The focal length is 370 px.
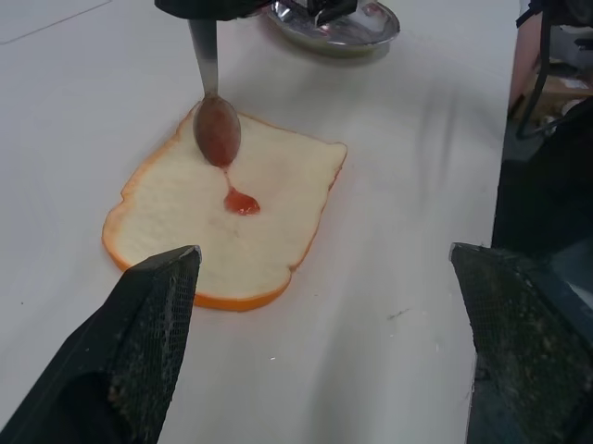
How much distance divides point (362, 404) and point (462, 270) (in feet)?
0.353

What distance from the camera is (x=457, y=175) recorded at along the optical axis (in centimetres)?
29.9

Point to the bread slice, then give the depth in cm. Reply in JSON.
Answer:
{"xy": [233, 217], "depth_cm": 22.0}

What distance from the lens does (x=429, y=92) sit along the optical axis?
0.378 m

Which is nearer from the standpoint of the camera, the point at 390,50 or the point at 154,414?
the point at 154,414

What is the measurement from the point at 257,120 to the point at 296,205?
89mm

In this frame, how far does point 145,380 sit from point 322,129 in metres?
0.272

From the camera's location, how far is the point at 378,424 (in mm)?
169

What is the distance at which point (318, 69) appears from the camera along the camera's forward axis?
1.232 ft

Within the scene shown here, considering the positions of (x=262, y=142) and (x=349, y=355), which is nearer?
(x=349, y=355)

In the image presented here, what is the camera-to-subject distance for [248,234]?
0.214m

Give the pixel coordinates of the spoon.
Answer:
(215, 125)

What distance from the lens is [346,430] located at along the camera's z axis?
166 mm

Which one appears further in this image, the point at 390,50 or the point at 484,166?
the point at 390,50

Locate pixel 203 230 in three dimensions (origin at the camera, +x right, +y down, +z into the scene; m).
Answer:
(-0.053, 0.003, 0.211)

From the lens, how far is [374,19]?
42.1cm

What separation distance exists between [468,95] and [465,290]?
0.355 m

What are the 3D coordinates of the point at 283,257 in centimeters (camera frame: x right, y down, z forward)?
(-0.7, 1.8, 20.6)

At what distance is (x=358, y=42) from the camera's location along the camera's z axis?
0.390 metres
